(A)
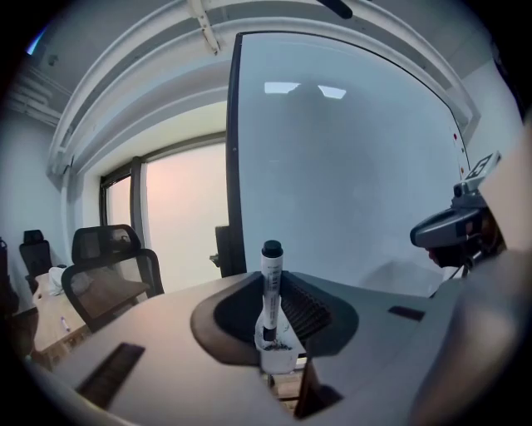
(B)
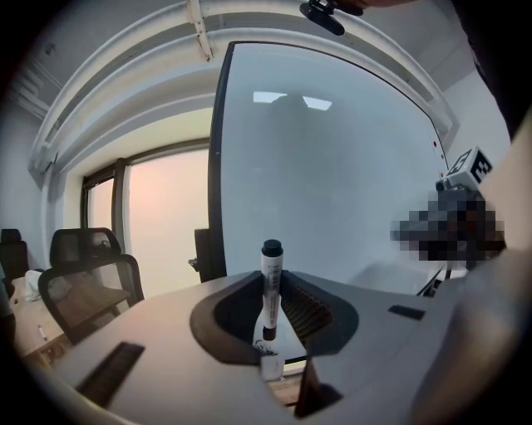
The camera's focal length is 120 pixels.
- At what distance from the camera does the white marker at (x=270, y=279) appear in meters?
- around 0.092 m
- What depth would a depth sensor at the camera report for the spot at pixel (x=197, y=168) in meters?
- around 0.864 m
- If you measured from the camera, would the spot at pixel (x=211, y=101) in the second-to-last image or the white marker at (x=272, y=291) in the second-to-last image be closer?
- the white marker at (x=272, y=291) in the second-to-last image
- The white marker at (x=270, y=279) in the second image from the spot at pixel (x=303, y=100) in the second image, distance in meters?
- around 0.310 m
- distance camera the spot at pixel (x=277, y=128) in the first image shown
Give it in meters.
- around 0.179 m
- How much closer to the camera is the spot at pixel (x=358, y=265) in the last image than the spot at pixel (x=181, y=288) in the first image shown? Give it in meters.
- 0.694 m
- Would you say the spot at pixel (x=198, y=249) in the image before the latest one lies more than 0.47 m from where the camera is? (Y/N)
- Y
